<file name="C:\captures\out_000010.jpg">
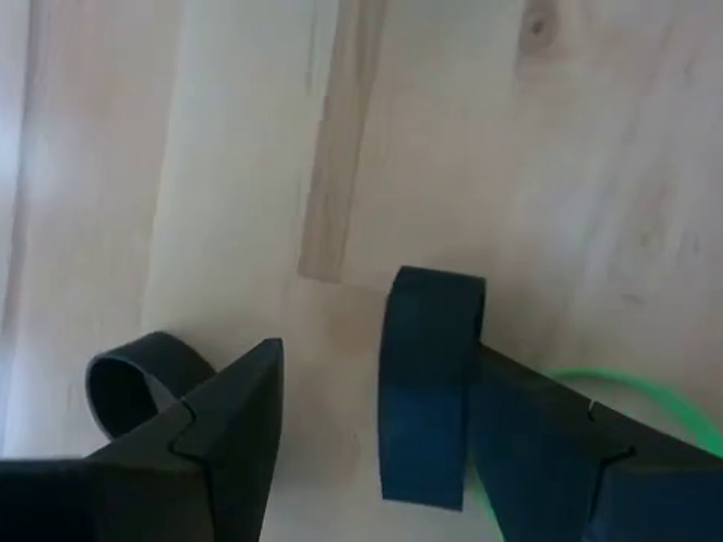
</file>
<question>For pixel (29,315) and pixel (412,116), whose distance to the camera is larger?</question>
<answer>pixel (29,315)</answer>
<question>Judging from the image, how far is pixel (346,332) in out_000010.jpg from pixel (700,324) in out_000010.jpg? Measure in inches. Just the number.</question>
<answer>3.1</answer>
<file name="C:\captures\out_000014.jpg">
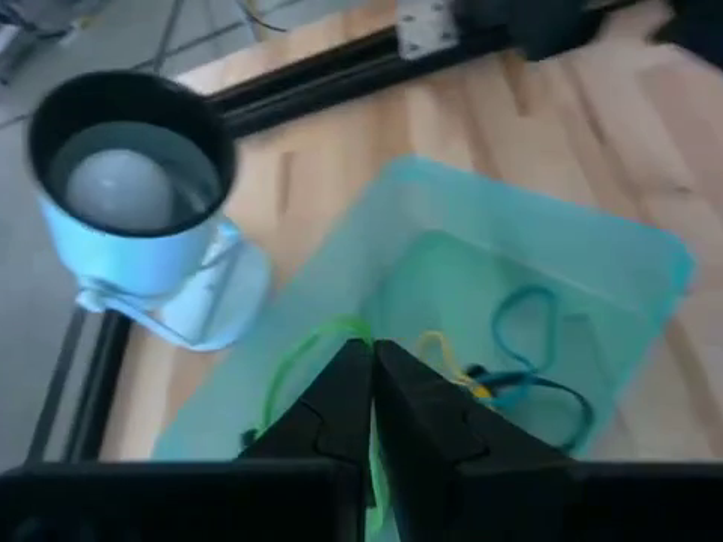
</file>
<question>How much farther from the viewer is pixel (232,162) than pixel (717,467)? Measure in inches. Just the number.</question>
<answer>9.4</answer>
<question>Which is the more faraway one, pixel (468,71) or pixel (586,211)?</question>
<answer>pixel (468,71)</answer>
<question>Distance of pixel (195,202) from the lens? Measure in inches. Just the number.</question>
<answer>11.3</answer>
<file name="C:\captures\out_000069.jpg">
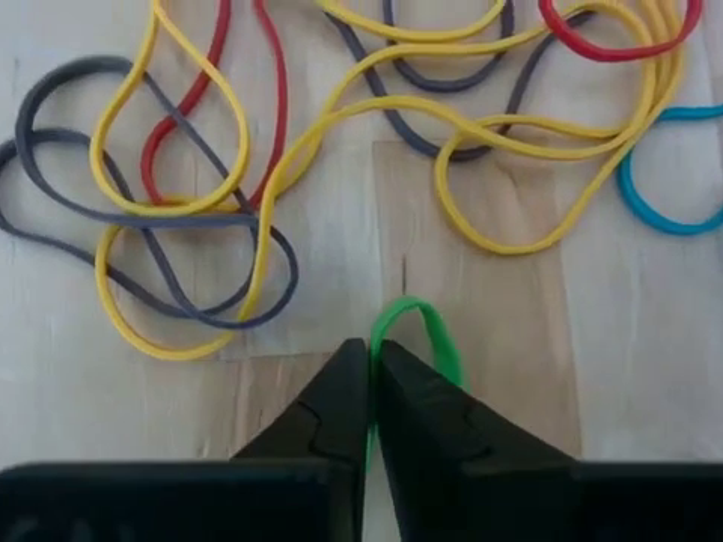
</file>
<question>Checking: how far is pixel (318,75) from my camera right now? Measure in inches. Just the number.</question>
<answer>4.4</answer>
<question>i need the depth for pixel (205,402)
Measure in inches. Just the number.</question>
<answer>4.0</answer>
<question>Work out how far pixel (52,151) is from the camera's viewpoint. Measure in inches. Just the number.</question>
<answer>4.1</answer>
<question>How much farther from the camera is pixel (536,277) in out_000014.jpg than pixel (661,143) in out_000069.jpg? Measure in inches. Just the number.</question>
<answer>7.9</answer>
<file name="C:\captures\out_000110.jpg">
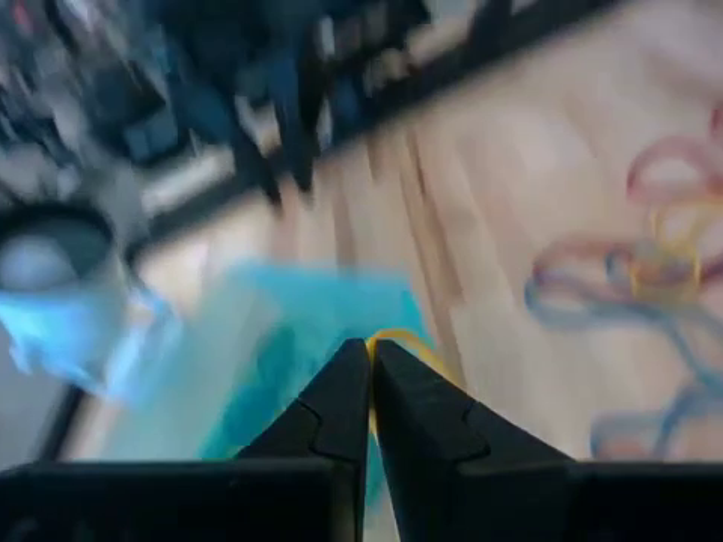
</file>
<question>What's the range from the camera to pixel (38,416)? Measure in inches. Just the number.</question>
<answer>80.7</answer>
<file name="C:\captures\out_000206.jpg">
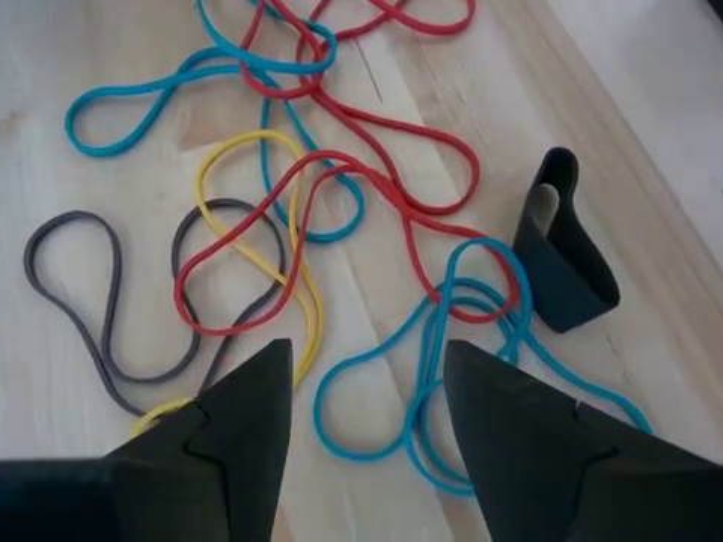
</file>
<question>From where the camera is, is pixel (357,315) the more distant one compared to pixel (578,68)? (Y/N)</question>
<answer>N</answer>
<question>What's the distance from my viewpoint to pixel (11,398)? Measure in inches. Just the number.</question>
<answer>5.4</answer>
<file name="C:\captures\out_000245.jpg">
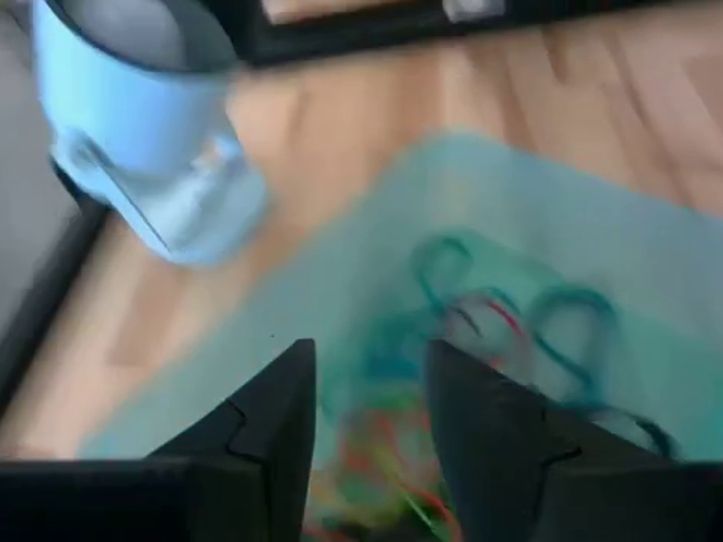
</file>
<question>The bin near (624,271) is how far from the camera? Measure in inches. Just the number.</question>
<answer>10.4</answer>
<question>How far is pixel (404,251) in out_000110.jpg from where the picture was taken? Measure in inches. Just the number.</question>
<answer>15.9</answer>
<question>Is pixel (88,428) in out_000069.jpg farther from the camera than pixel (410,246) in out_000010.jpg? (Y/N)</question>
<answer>N</answer>
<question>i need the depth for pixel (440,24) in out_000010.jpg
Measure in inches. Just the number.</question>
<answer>4.6</answer>
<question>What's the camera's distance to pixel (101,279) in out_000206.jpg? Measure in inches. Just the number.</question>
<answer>6.0</answer>
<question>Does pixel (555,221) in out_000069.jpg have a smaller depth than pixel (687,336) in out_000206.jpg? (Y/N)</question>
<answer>Y</answer>
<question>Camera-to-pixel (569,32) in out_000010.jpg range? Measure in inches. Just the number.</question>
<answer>4.4</answer>
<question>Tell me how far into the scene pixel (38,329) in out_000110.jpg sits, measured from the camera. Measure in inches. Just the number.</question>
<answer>14.5</answer>
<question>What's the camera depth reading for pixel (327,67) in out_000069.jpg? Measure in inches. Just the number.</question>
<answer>4.5</answer>
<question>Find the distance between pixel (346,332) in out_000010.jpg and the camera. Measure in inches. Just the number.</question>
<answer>4.9</answer>
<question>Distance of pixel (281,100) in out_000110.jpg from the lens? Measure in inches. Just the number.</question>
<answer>9.9</answer>
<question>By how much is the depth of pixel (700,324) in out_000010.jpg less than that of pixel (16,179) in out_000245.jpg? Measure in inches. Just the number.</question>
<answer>74.1</answer>
